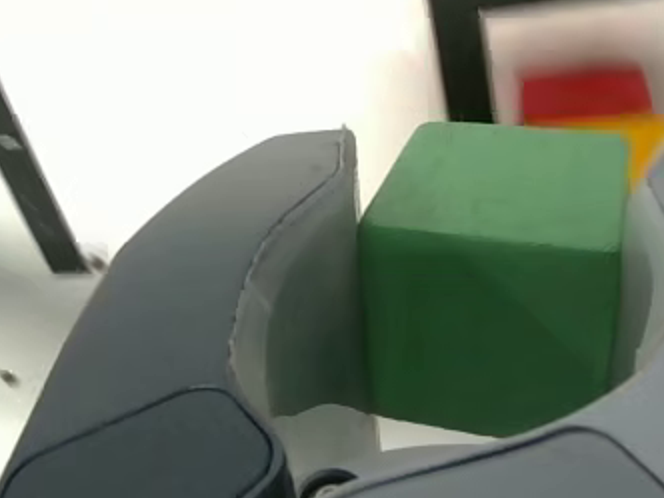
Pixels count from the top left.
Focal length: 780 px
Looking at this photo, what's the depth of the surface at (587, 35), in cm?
25.1 centimeters
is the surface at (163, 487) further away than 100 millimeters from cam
no
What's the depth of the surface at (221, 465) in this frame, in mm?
70 millimeters
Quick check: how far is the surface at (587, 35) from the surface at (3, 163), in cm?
23.8 centimeters
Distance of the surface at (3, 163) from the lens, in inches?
13.0 inches
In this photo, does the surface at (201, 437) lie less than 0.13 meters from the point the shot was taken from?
yes
